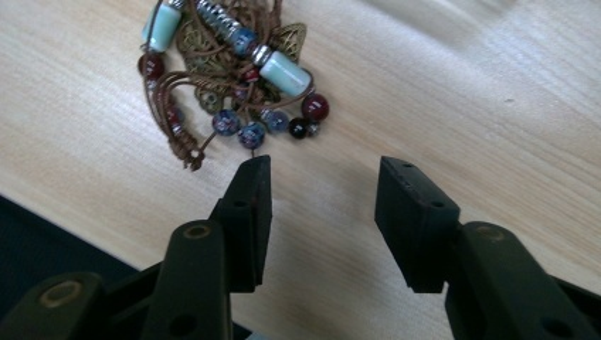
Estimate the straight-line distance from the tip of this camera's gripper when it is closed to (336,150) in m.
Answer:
0.02

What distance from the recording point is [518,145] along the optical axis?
0.11 meters

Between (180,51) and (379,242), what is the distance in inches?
4.15

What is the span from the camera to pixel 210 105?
117 mm

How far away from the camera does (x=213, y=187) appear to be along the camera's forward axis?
4.86 inches

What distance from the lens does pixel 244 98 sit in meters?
0.11

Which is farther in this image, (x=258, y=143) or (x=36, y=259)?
(x=36, y=259)

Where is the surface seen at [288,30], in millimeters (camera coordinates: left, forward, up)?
(4, 110, 50)

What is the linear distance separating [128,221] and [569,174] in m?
0.17

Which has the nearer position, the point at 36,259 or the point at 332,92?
the point at 332,92

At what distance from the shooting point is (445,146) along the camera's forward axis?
115 mm

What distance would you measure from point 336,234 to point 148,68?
9.4 cm

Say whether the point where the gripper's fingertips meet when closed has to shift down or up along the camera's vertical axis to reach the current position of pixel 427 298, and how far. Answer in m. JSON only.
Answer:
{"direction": "down", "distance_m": 0.046}

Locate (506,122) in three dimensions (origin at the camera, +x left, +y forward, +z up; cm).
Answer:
(-7.5, 11.2, 1.7)

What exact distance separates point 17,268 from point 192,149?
11.3cm

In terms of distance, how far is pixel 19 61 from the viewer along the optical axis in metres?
0.12

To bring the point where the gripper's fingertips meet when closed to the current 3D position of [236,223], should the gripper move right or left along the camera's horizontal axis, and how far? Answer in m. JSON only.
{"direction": "left", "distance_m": 0.023}

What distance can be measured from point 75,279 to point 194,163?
0.197 feet

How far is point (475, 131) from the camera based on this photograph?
0.370 feet

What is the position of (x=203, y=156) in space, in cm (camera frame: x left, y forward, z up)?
(3.5, 11.2, 0.5)

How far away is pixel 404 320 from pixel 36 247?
0.553 ft

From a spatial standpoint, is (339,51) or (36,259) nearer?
(339,51)

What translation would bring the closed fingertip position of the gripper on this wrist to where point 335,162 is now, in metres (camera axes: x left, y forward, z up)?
(-0.005, 0.006, 0.009)

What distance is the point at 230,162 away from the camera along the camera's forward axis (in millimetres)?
121

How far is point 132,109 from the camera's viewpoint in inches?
4.76
